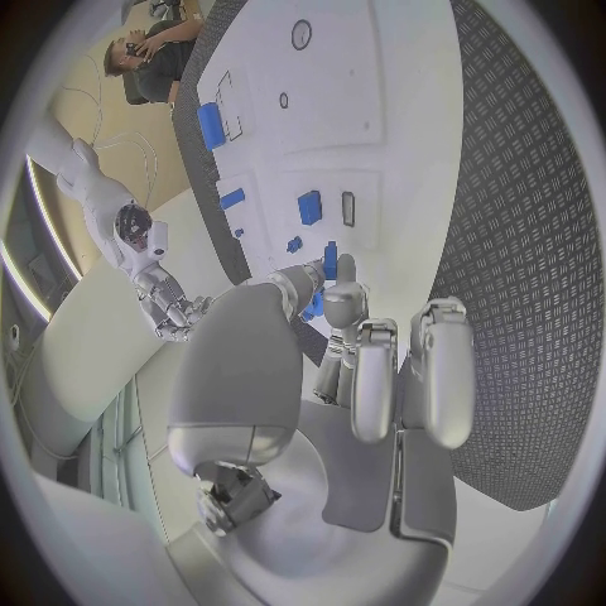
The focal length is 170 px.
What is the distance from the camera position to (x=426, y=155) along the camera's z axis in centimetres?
7.0

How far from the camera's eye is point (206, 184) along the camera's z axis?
1.153ft

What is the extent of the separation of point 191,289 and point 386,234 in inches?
61.46

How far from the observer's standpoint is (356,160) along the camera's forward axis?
0.333ft

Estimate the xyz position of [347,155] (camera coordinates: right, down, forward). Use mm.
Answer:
(31, -87, 104)

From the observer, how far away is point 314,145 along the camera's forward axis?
11.4 cm

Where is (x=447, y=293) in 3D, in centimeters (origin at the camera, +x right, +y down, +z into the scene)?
(11.1, -0.8, 10.5)

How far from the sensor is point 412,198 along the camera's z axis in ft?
0.294

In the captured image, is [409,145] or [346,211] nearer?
[409,145]

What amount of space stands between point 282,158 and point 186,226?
4.634ft

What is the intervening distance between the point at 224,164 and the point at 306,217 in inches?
8.53

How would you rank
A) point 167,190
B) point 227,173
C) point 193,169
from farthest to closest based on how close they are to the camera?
point 167,190 → point 193,169 → point 227,173

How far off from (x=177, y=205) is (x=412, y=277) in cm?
156.7

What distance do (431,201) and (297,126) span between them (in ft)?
0.375

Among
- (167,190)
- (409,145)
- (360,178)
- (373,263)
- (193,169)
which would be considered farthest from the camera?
(167,190)

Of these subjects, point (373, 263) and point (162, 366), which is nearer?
point (373, 263)

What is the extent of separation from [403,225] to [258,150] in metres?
0.171

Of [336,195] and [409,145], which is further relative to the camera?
[336,195]

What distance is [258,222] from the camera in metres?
0.243

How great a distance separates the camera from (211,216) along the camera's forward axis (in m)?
0.426

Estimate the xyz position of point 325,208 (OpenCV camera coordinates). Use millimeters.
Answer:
(18, -69, 142)

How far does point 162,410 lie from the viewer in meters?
0.837

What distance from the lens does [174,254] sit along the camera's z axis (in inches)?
43.77
